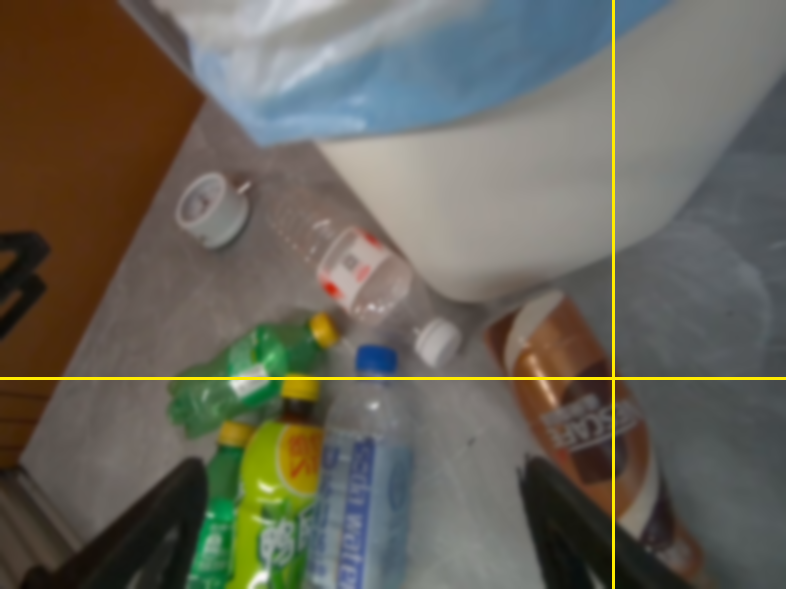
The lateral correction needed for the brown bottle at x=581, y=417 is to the right.
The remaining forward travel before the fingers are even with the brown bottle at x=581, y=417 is six centimetres.
